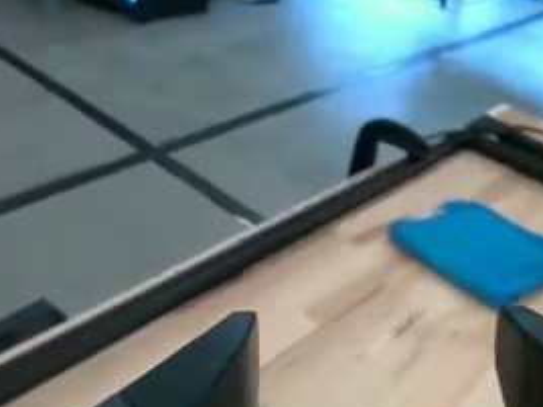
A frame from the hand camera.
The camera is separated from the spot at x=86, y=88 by 2.73 metres.
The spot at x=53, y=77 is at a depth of 2.79 metres.
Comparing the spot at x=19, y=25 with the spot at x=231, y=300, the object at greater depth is the spot at x=19, y=25.
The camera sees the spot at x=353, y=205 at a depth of 0.73 metres.
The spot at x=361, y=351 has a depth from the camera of 0.54 metres.
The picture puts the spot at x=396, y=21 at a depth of 3.89 metres.
